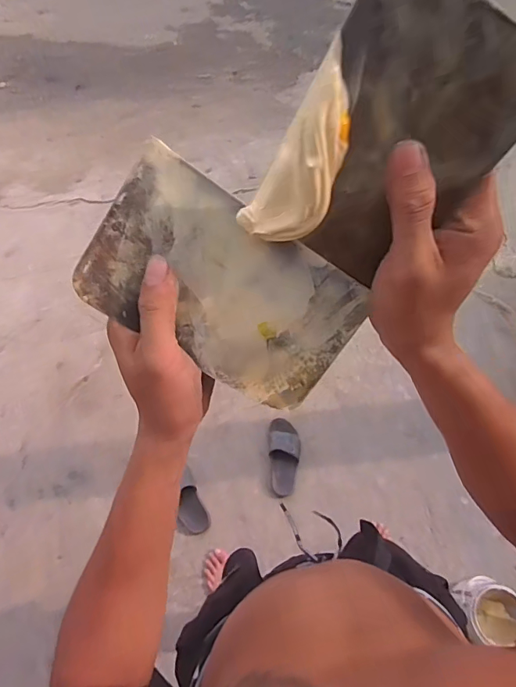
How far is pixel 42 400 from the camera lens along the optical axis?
4.822 ft

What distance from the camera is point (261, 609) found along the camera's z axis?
432 millimetres

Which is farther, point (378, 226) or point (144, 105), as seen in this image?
point (144, 105)

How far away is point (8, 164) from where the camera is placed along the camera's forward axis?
2.240 meters

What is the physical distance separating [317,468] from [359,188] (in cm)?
135.3

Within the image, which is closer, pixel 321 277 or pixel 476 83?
pixel 476 83

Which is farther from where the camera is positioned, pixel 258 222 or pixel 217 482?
pixel 217 482

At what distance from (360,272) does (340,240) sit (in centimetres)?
2.4

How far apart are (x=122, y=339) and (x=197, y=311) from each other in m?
0.051

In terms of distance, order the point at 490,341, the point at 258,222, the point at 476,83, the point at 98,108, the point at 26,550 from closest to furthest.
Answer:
1. the point at 476,83
2. the point at 258,222
3. the point at 26,550
4. the point at 490,341
5. the point at 98,108

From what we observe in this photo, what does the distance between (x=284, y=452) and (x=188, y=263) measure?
1233mm

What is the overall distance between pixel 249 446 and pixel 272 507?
0.662 ft

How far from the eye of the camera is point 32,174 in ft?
7.128

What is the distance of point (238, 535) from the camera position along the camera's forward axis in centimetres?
140.5

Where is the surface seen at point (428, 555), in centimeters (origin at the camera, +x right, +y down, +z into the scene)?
(52.0, 64.7, 137.4)

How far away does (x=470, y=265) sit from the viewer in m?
0.245

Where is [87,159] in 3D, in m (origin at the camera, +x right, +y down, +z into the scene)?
(-0.821, -0.889, 2.178)

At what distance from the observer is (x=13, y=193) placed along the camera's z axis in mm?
2101

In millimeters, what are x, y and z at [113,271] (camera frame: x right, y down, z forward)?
(-89, -45, 278)

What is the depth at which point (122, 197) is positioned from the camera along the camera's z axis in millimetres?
268

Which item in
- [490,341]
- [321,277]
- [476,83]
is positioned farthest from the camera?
[490,341]

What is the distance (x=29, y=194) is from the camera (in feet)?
6.836

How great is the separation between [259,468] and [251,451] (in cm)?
6.1
